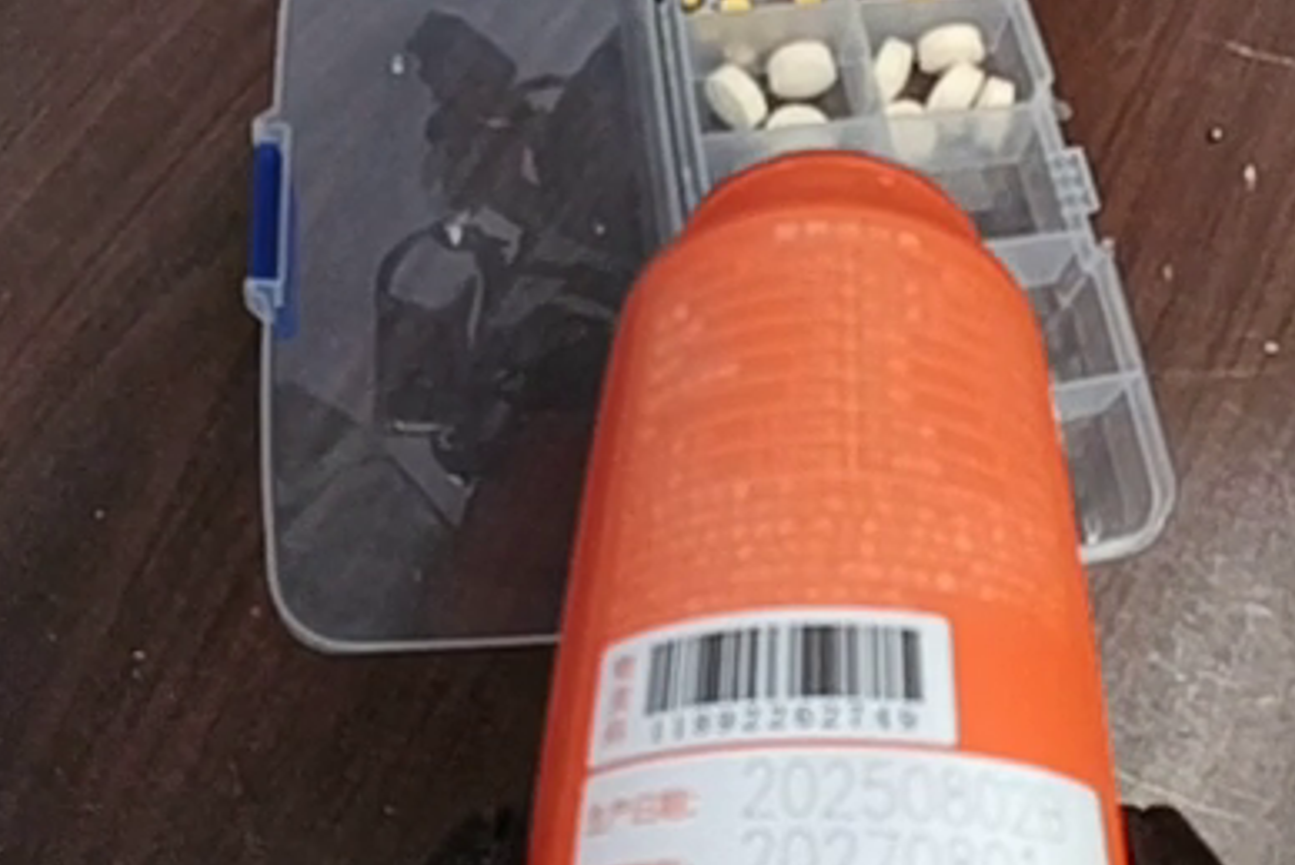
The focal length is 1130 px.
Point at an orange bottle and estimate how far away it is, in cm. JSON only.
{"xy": [829, 833], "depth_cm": 6.7}
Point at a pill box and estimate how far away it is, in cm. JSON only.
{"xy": [488, 131], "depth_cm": 19.4}
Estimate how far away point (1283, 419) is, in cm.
19.0
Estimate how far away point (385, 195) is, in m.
0.187
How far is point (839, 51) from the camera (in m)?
0.199
